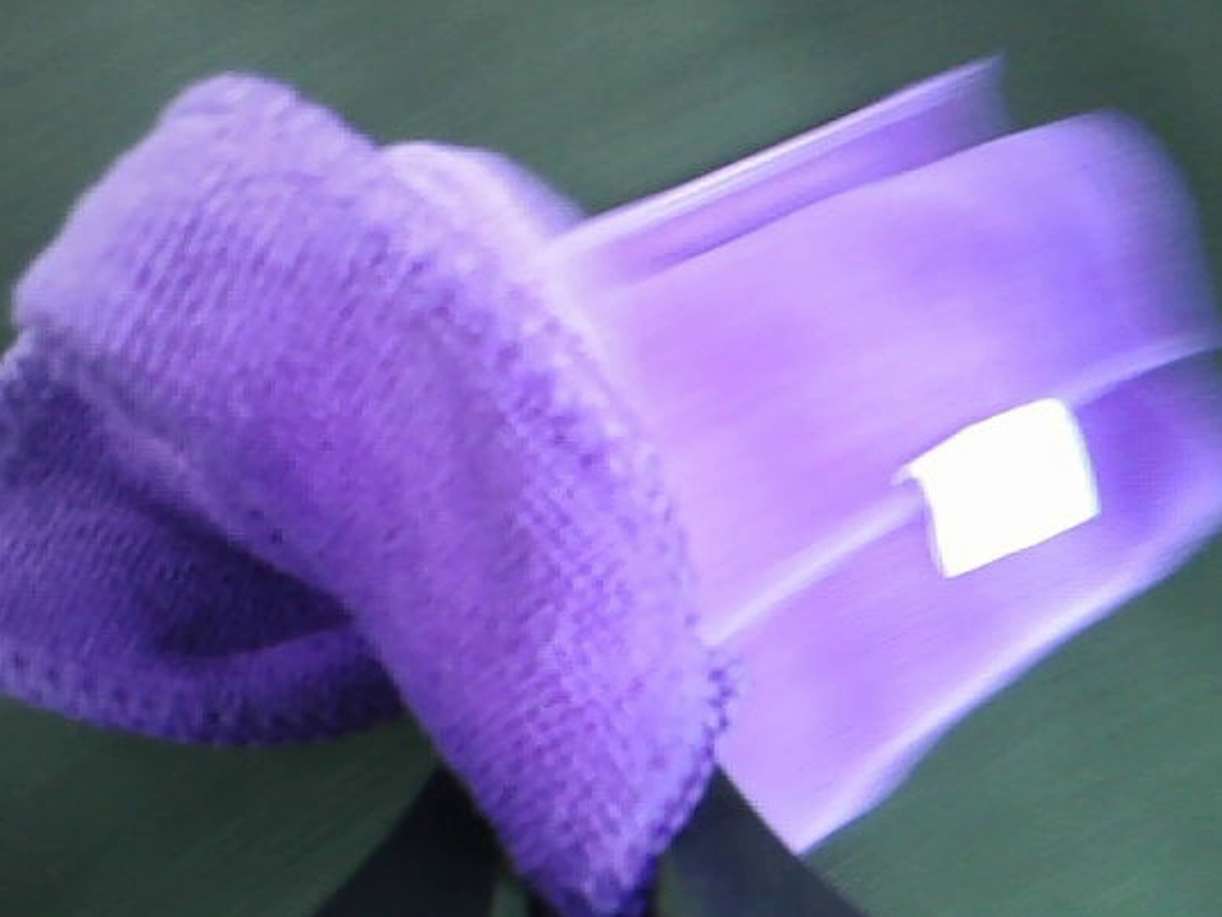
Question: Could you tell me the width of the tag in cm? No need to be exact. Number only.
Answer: 3

